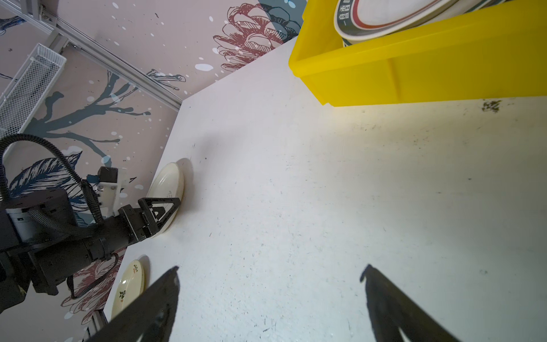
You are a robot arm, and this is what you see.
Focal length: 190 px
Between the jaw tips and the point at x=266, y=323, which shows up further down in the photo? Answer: the point at x=266, y=323
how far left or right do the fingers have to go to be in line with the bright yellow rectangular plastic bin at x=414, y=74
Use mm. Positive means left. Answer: -136
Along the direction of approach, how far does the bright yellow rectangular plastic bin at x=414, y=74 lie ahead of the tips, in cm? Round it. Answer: 14
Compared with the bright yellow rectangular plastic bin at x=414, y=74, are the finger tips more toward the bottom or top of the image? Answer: bottom
